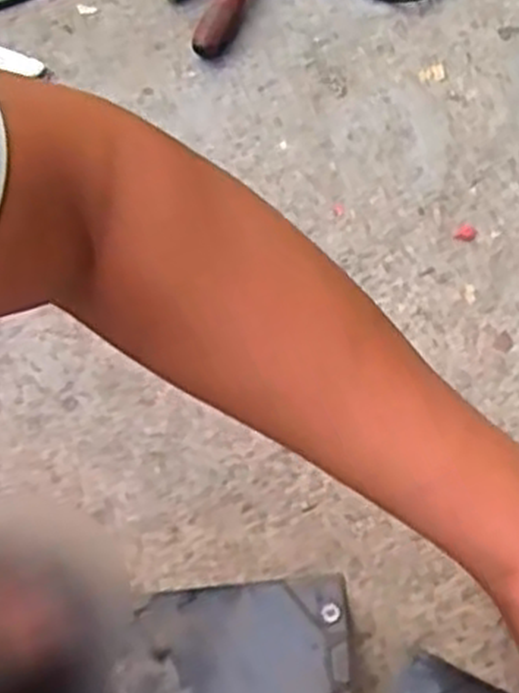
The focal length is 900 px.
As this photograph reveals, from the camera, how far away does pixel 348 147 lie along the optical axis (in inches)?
31.55

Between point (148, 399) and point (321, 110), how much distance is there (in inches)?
12.37

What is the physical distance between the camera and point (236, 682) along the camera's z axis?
0.557 meters

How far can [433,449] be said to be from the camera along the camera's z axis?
0.361m

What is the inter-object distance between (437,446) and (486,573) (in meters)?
0.061

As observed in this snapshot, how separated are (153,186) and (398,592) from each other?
16.90 inches

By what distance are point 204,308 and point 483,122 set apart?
1.794ft

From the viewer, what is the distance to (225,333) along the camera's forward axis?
0.345 meters

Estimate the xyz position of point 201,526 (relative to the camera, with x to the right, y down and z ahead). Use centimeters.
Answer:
(-4.0, 12.8, 69.1)

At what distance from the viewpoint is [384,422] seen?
35.7cm

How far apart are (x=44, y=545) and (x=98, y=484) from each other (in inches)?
2.17

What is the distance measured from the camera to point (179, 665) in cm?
56.1

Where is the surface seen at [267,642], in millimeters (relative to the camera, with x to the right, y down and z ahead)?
(7, 171, 565)

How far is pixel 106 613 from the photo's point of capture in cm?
67.3

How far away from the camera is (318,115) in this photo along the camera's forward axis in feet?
2.696

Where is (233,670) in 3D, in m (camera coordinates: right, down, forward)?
(-0.013, 0.184, 0.560)

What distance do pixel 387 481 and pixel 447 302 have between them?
1.293 feet

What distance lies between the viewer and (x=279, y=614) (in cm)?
57.0
